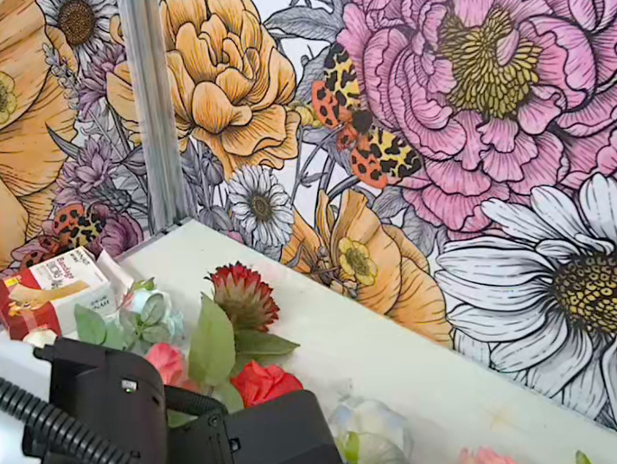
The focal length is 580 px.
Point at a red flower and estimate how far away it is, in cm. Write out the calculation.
Position in the image: (245, 301)
Edges: (221, 266), (269, 329)
Apparent span = √((269 - 221)² + (329 - 266)²) = 79 px
Actual span ≈ 9.2 cm
Distance = focal length · actual span / apparent span = 580 · 9.2 / 79 = 67.5 cm
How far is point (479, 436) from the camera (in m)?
0.570
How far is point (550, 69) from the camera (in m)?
0.485
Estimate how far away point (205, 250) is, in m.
0.849
